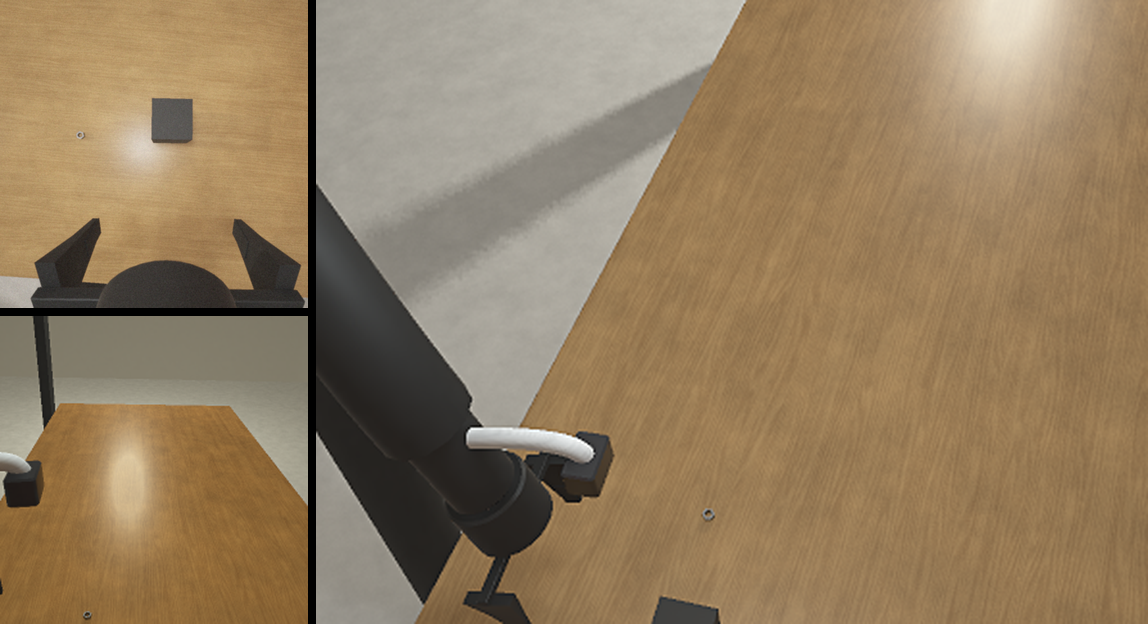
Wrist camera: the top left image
Question: Please say distance from gripper finger tip until the nut. [centimetres]
Answer: 18.1 cm

Question: What forward distance along the gripper's pointing direction separates the fingertips from the cube (centimetres)?
Answer: 8.6 cm

Question: sideways offset the cube vs gripper
[centimetres]
Answer: 0.7 cm to the right

Question: In the hand cam, gripper up or down to aim squarely at the cube?
Answer: Up

